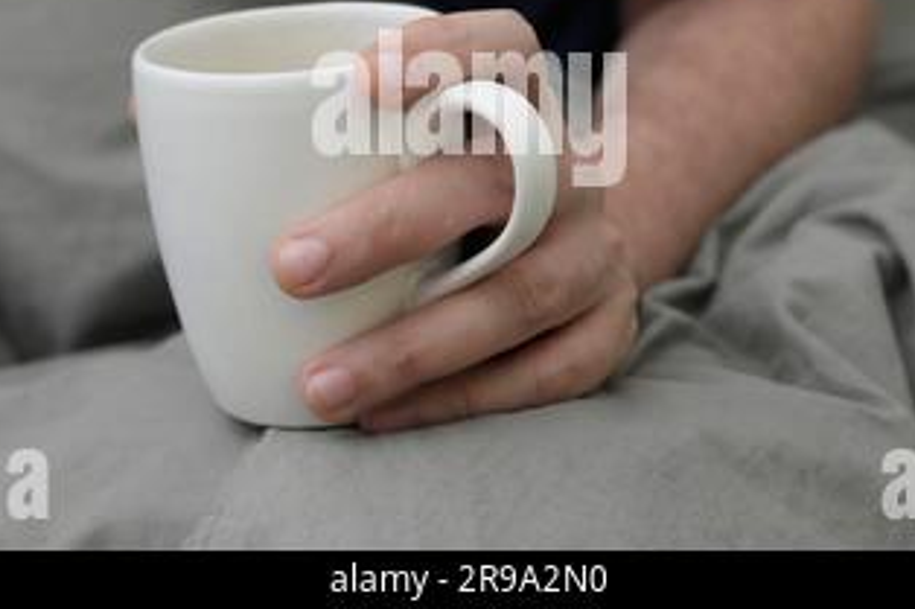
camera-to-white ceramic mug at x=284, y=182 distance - 0.560 m
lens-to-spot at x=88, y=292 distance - 0.696 m
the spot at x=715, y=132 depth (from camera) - 0.765 m
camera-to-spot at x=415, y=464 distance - 0.563 m
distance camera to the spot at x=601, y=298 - 0.615 m
